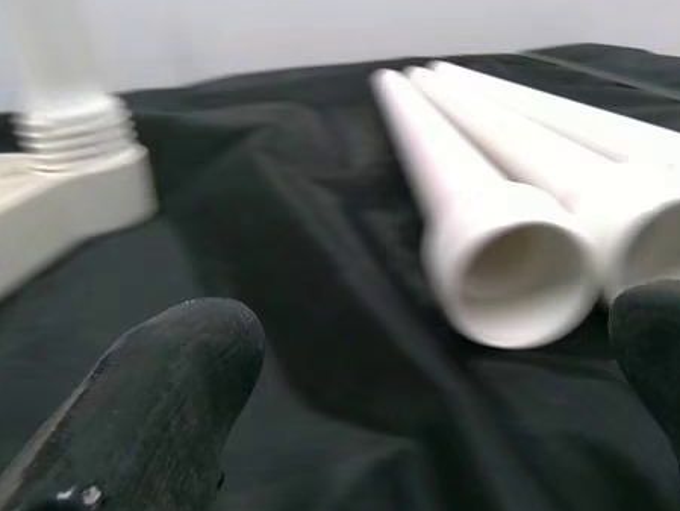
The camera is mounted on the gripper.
What depth does the camera see pixel [321, 178] at? about 35.5 cm
Could you figure out which of pixel [330, 329] and pixel [168, 378] is farther away? pixel [330, 329]
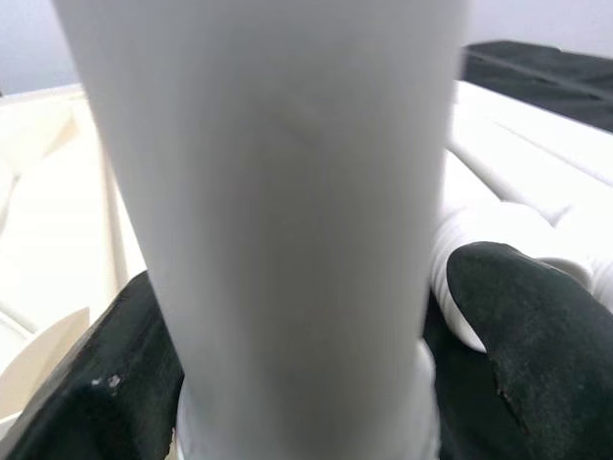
What depth does the camera see pixel [585, 316] at? about 6.4 cm
Could you figure out which of pixel [478, 285] and pixel [147, 398] is farther away? pixel [478, 285]
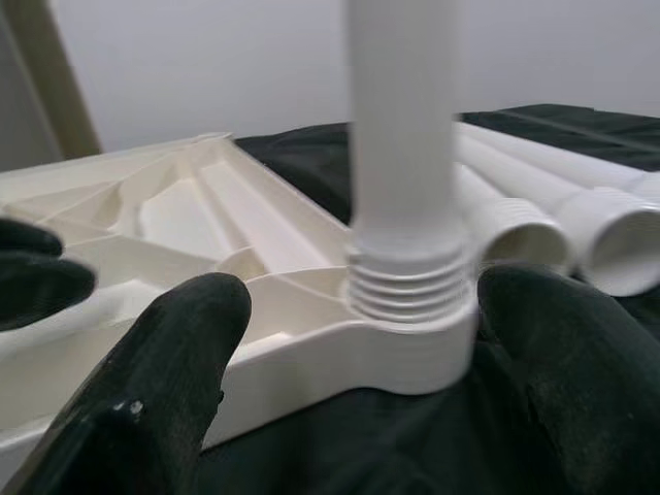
What depth does the camera see pixel [368, 159] at? about 14.9 cm
Could you figure out which of pixel [435, 244] and pixel [218, 375] is farther away? pixel [435, 244]
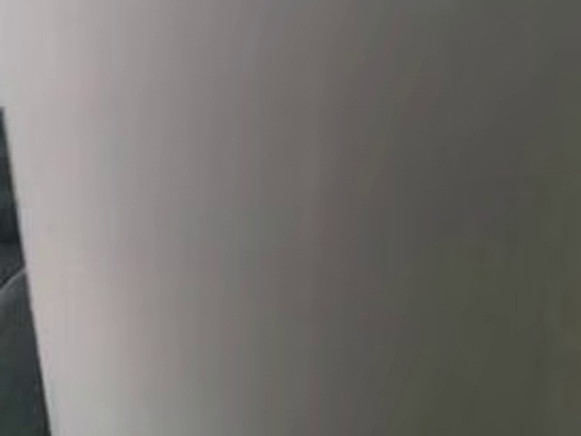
What depth does the camera see pixel [439, 334] at? about 5.3 cm
